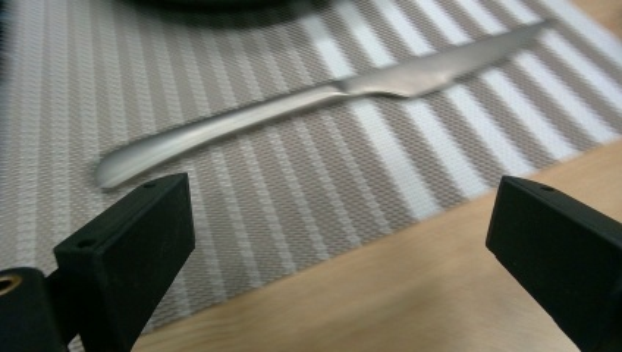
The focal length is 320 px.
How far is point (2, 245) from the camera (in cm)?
11.9
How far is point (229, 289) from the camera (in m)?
0.111
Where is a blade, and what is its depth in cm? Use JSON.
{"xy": [456, 62], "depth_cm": 15.6}
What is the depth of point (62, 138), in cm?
14.1
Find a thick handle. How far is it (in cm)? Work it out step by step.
Position in the image: (213, 135)
Edges: (95, 175), (338, 82)
Size in the image = sqrt((338 - 95)^2 + (175 - 82)^2) = 260 px
Physical size: about 11.0 cm
Depth = focal length * physical size / size in the image = 320 * 11.0 / 260 = 13.5 cm
